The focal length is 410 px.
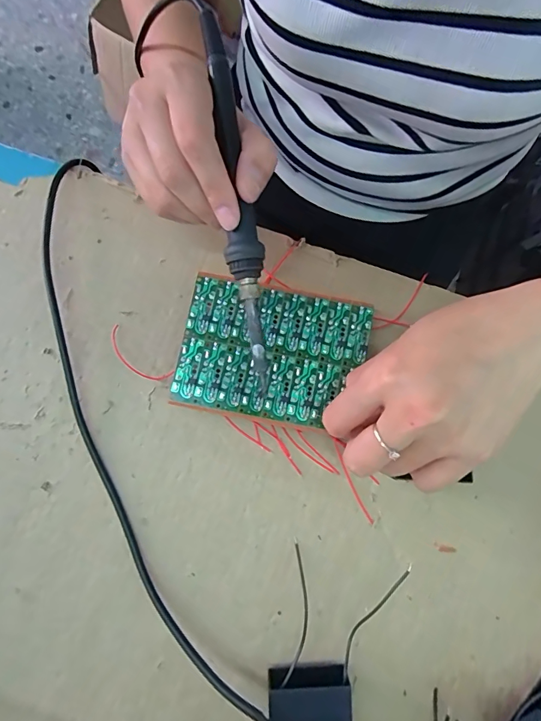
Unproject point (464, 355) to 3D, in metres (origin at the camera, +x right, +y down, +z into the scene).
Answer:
(0.092, -0.003, 0.195)

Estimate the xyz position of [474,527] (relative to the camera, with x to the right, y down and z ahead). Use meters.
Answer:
(0.137, 0.112, 0.279)

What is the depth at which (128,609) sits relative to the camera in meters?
0.265

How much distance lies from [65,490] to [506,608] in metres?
0.301

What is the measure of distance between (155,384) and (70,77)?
4.357 ft

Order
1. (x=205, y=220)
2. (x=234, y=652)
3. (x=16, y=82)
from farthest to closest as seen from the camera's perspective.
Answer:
(x=16, y=82)
(x=234, y=652)
(x=205, y=220)

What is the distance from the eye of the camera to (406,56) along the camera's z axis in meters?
0.224

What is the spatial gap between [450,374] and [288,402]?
116 mm

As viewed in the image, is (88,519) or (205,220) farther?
(88,519)

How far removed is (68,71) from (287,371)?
138.5 cm

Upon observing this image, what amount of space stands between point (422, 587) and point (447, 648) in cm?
3.9

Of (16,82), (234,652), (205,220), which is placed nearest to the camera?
(205,220)

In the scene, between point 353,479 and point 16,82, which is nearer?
point 353,479

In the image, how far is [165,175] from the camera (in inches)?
8.33

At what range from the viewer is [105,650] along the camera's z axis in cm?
26.0

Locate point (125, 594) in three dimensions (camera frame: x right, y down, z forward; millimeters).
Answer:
(-94, 151, 266)

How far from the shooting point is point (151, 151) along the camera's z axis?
21.5 centimetres

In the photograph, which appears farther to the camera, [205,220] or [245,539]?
[245,539]

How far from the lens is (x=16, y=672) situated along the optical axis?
0.834 feet

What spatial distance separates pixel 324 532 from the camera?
0.910ft

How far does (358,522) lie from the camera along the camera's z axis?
0.278 m

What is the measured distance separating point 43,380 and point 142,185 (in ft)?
0.495

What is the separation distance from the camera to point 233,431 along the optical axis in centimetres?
28.4
